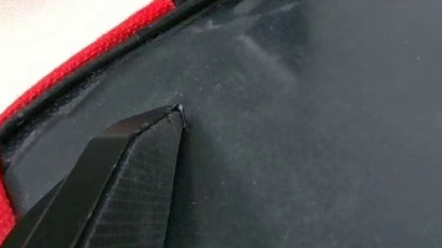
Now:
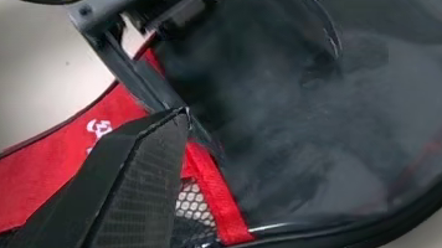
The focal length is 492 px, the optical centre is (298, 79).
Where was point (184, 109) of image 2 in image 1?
on the gripper
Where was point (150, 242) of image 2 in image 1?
on the gripper
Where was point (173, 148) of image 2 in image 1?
on the gripper
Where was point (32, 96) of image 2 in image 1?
out of view
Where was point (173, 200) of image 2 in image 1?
on the gripper
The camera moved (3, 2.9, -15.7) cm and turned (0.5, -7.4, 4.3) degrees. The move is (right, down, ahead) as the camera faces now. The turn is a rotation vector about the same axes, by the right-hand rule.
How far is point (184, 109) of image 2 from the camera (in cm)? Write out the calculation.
In image 1: it moves with the camera, so can't triangulate
Estimated depth ≈ 10.4 cm
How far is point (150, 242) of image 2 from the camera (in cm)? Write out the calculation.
In image 1: it moves with the camera, so can't triangulate
Estimated depth ≈ 7.9 cm
